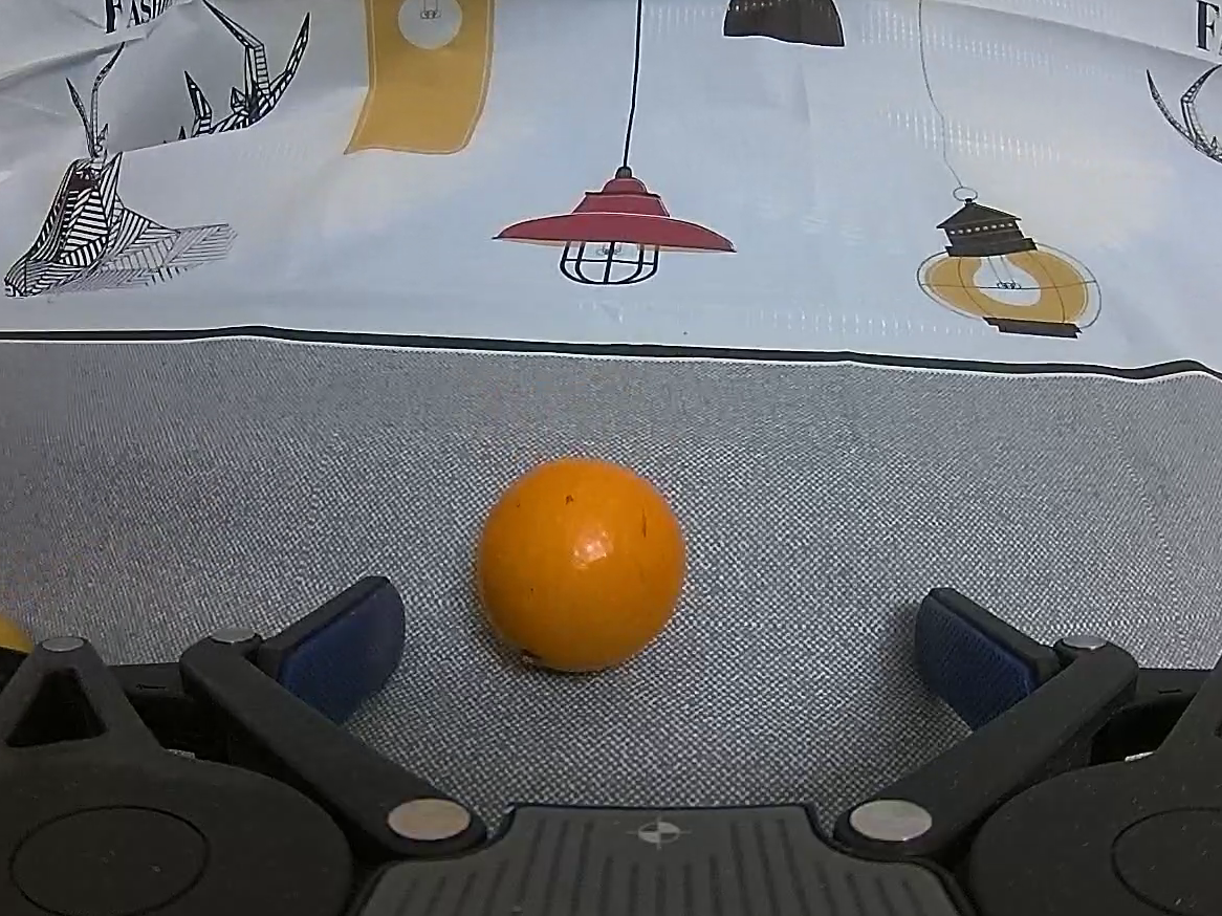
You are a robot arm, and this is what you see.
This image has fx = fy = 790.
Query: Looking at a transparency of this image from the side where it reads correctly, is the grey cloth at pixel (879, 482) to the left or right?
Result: right
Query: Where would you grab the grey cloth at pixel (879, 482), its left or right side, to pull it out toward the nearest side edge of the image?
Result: right
